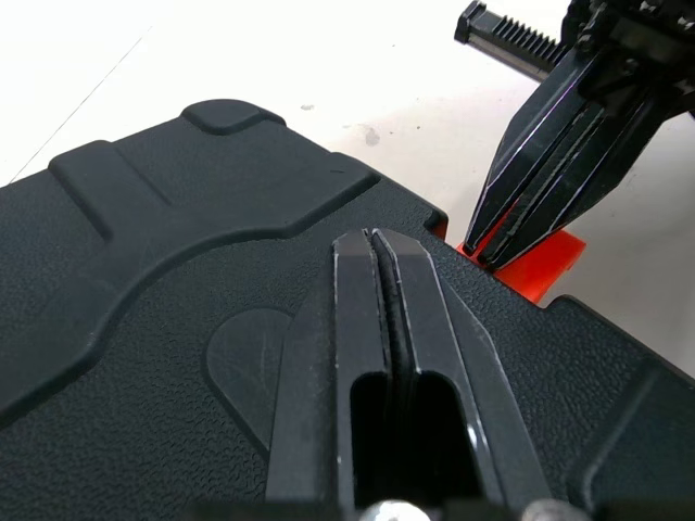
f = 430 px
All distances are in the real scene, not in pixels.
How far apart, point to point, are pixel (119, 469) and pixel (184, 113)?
Around 12.8 cm, point to point.
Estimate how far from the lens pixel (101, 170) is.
That's 13.3 cm.
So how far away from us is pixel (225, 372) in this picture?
8.6 cm from the camera.
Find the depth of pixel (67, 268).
The depth is 10.6 cm.
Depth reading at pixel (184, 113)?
16.0 cm, roughly.
